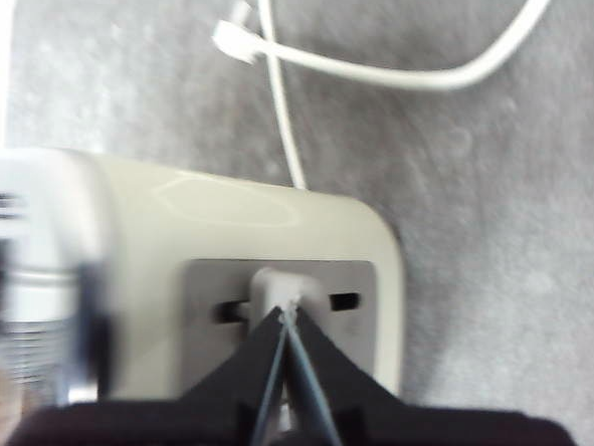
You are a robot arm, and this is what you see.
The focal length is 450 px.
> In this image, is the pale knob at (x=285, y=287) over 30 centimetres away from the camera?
no
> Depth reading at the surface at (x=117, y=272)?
approx. 12.2 centimetres
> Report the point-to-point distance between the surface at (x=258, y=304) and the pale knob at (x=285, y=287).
approx. 1.2 centimetres
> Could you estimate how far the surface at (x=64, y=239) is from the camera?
approx. 12.7 centimetres
